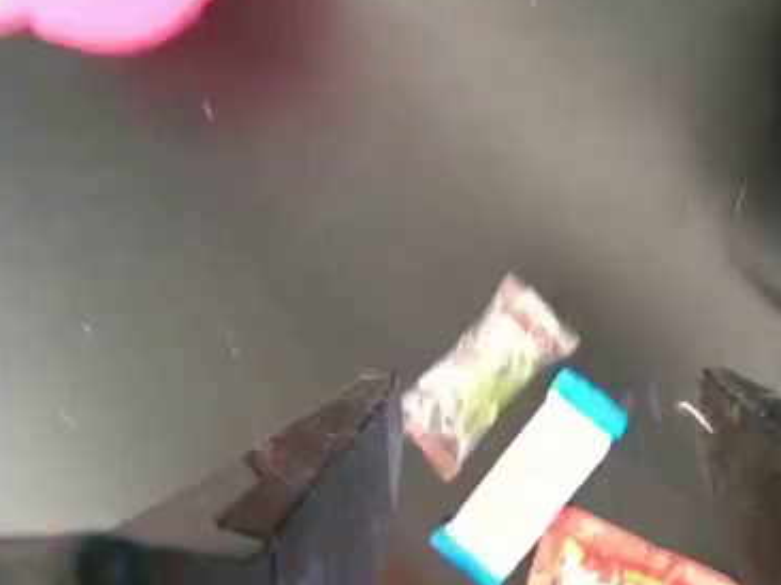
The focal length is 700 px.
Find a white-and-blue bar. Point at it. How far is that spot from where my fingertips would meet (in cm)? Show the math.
Where the fingertips would meet: at (555, 402), depth ~ 10.9 cm
White-and-blue bar: at (530, 481), depth ~ 27.9 cm
Forward = object depth - fingertip depth = 27.9 - 10.9 = 17.0 cm
Right of the fingertips ~ 0.6 cm
Down from the fingertips ~ 6.1 cm
Total distance = sqrt(forward**2 + right**2 + down**2) = sqrt(17.0**2 + 0.6**2 + 6.1**2) = 18.1 cm
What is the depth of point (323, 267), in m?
0.293
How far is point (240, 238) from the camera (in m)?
0.297
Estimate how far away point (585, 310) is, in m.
0.280
